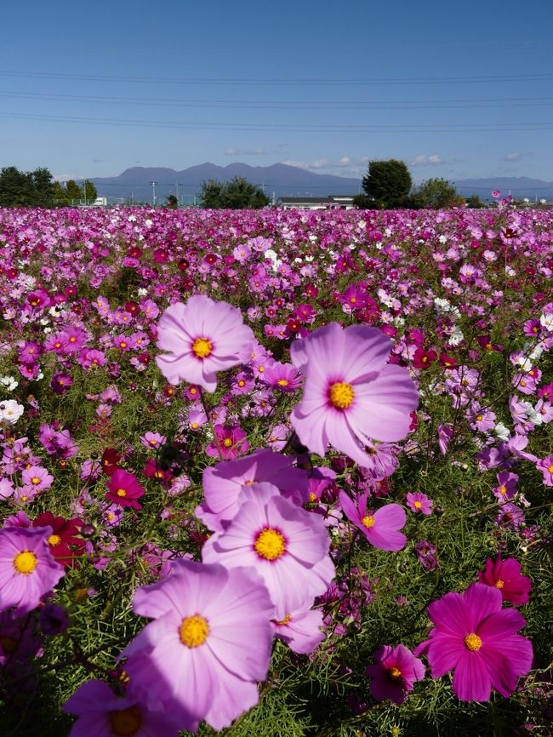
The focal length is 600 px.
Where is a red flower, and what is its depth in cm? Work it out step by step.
Pixel: (62, 537)
Edges: (48, 511), (76, 562)
Apparent span = sqrt((76 - 48)**2 + (562 - 511)**2) = 58 px
True span ~ 6.0 cm
Depth = focal length * true span / apparent span = 600 * 6.0 / 58 = 62.1 cm
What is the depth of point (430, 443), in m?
0.721
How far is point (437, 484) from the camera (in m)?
0.713
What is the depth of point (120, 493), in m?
0.641
